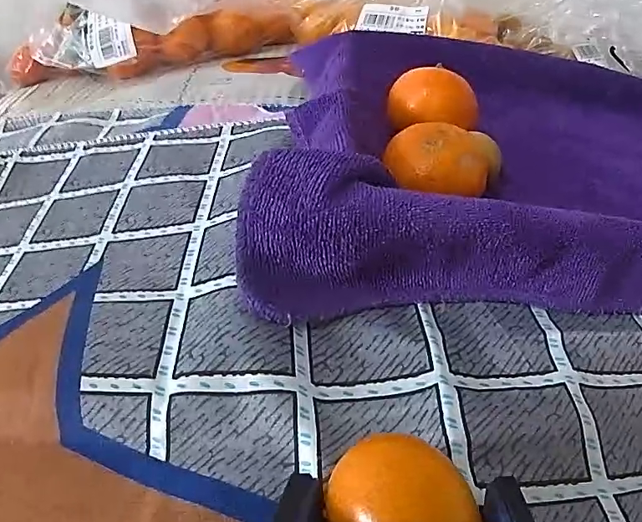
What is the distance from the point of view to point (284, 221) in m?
0.149

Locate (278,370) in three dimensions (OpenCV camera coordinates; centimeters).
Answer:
(-1.2, 3.1, 14.6)

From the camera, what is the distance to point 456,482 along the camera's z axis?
0.098 m

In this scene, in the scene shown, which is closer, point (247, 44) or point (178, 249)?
point (178, 249)

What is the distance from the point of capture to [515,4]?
1.215 ft

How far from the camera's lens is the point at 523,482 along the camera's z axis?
116mm

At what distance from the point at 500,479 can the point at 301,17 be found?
0.389 metres

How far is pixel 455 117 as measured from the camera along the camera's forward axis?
0.221 metres

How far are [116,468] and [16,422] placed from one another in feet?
0.131

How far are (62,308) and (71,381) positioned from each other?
3.6 centimetres

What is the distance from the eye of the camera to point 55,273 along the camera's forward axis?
184 millimetres

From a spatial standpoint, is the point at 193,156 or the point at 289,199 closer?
the point at 289,199

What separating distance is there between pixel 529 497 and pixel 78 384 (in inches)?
5.22

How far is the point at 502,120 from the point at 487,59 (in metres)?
0.054

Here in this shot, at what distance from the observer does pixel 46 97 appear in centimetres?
34.2

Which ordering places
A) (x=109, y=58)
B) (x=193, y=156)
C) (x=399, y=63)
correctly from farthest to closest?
(x=109, y=58), (x=399, y=63), (x=193, y=156)

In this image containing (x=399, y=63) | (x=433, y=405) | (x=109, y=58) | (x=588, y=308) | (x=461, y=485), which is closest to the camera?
(x=461, y=485)

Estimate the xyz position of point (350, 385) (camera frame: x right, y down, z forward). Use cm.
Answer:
(0.8, 3.5, 14.4)

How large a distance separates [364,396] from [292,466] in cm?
3.1

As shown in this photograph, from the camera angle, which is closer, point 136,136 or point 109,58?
point 136,136

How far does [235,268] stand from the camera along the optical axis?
0.571ft

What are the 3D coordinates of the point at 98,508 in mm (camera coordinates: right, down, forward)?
(-59, 59, 111)

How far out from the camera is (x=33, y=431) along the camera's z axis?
12.8 cm
